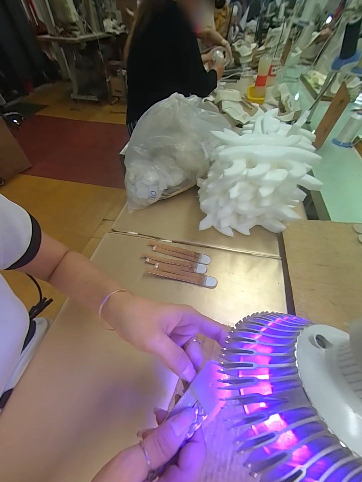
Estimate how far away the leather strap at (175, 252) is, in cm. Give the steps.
Edges: (147, 244), (210, 261)
True size ≈ 15.6 cm
Apparent size = √((210 − 147)² + (261 − 244)²) = 65 px
Focal length ≈ 190 px
Distance from the camera = focal length × true size / apparent size = 190 × 15.6 / 65 = 45.6 cm
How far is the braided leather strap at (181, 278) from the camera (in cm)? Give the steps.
Edges: (147, 269), (217, 284)
True size ≈ 15.6 cm
Apparent size = √((217 − 147)² + (284 − 269)²) = 72 px
Distance from the camera = focal length × true size / apparent size = 190 × 15.6 / 72 = 41.2 cm
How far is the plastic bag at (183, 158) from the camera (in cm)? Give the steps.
Edges: (195, 96), (137, 210)
True size ≈ 34.9 cm
Apparent size = √((195 − 137)² + (210 − 96)²) = 128 px
Distance from the camera = focal length × true size / apparent size = 190 × 34.9 / 128 = 51.8 cm
